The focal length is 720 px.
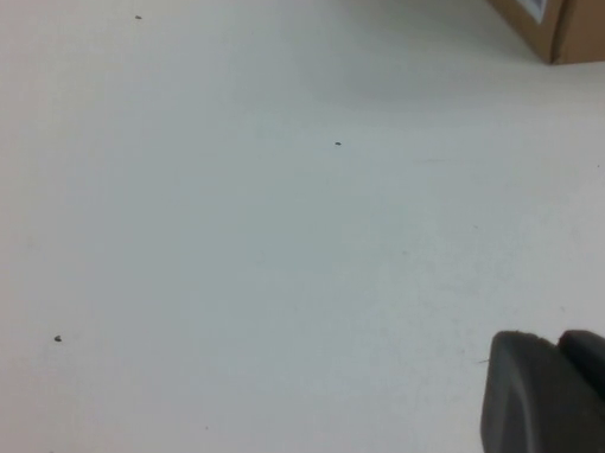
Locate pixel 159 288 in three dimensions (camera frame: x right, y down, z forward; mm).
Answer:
(-58, 25, 289)

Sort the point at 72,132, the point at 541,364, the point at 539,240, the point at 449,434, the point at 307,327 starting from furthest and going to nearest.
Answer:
the point at 72,132 > the point at 539,240 > the point at 307,327 > the point at 449,434 > the point at 541,364

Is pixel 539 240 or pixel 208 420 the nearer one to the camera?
pixel 208 420

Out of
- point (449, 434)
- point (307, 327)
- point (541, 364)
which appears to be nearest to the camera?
point (541, 364)

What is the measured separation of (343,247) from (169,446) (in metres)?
0.12

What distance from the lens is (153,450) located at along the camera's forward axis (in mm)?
235

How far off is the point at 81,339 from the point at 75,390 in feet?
0.08

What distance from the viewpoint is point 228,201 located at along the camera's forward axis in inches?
13.06

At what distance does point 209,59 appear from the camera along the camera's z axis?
43.0 centimetres

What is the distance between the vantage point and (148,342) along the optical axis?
268mm

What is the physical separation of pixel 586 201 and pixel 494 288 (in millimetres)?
76

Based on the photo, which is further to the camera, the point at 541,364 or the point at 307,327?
the point at 307,327

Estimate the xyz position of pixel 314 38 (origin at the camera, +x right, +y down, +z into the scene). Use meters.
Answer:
(0.008, -0.117, 0.450)

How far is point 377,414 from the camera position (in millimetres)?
247

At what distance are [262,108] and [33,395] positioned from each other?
0.659 feet

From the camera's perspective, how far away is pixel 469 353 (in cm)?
26.7

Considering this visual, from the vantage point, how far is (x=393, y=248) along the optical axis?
12.16 inches

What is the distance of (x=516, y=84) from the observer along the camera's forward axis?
410 millimetres

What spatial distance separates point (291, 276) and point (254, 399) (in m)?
0.06

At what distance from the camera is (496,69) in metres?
0.42

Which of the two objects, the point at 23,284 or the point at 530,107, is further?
the point at 530,107

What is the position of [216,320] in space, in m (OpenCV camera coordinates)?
(-0.033, 0.037, 0.277)

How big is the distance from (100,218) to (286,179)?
0.290 feet
